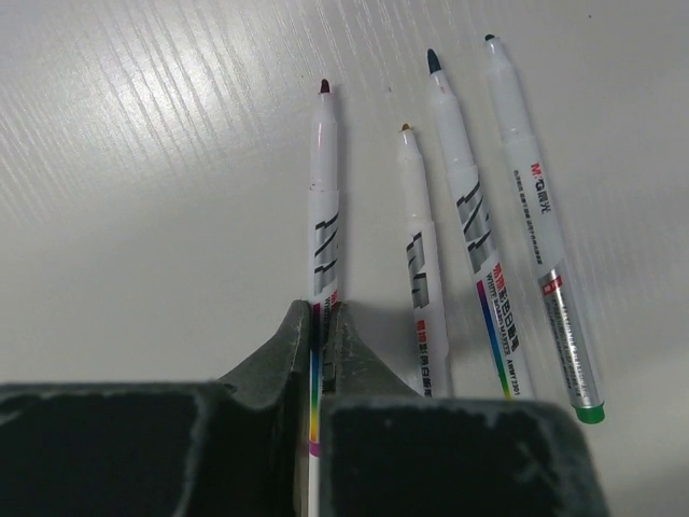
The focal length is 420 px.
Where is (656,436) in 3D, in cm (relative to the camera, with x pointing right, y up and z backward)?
(11.1, -6.2, -14.7)

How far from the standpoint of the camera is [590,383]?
141mm

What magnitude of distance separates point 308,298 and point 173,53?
3.53 inches

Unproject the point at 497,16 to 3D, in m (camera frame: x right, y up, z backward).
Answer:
(0.044, 0.070, -0.120)

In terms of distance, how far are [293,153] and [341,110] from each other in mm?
20

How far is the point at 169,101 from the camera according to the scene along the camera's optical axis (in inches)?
5.35

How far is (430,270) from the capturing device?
5.48 inches

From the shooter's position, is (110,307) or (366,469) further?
(110,307)

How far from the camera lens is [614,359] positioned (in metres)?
0.142

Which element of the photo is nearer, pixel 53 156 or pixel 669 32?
pixel 669 32

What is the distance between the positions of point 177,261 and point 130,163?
0.037 metres

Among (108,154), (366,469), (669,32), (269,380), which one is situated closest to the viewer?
(366,469)

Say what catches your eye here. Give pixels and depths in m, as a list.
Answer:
- dark-red-tipped pen [324, 205]: 0.134 m

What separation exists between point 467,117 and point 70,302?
0.156m

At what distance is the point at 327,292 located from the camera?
0.141 meters

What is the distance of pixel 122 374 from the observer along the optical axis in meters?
0.165

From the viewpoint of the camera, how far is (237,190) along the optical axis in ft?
0.462

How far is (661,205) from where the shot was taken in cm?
12.8
